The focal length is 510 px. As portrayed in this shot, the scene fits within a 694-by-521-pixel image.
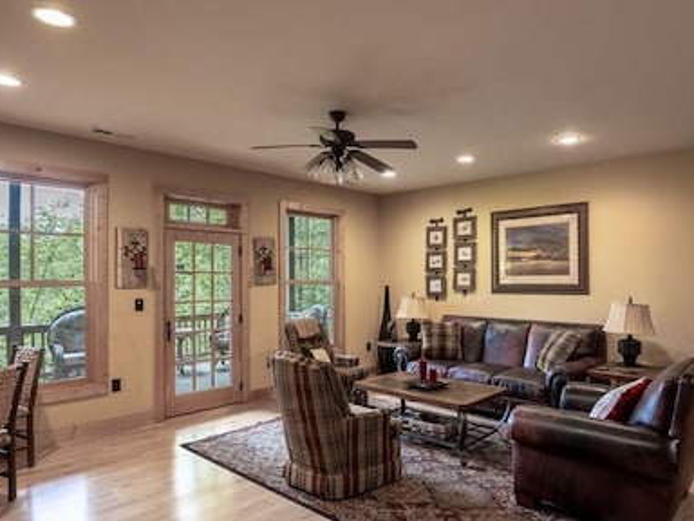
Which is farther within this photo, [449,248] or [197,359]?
[449,248]

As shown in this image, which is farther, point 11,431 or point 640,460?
point 11,431

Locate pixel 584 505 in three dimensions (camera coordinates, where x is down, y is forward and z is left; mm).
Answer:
(1357, 2640, -1319)

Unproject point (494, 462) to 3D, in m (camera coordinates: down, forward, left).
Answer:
(1.51, 3.65, -1.11)

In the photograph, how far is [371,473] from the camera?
3244 mm

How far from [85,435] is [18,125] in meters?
2.61

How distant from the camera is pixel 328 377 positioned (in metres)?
3.07

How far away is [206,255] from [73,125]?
1.71 m

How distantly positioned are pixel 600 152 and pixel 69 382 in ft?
17.3

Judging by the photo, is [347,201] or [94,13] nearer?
[94,13]

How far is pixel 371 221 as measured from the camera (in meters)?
7.27

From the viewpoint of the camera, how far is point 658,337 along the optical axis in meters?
4.64

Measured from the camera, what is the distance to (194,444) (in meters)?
4.35

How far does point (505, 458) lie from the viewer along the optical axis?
372 cm

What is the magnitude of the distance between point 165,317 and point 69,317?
79 centimetres

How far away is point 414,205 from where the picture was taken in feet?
22.7

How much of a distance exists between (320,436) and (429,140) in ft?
8.83

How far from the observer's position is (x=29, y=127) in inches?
179

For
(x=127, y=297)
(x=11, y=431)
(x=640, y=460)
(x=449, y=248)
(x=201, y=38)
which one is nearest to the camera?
(x=640, y=460)

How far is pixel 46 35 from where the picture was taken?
2832 mm

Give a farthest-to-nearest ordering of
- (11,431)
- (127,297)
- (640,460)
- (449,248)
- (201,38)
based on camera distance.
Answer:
1. (449,248)
2. (127,297)
3. (11,431)
4. (201,38)
5. (640,460)

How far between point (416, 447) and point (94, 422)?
2.84 metres

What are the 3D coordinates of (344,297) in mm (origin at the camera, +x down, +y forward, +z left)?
(502, 6787, -2)
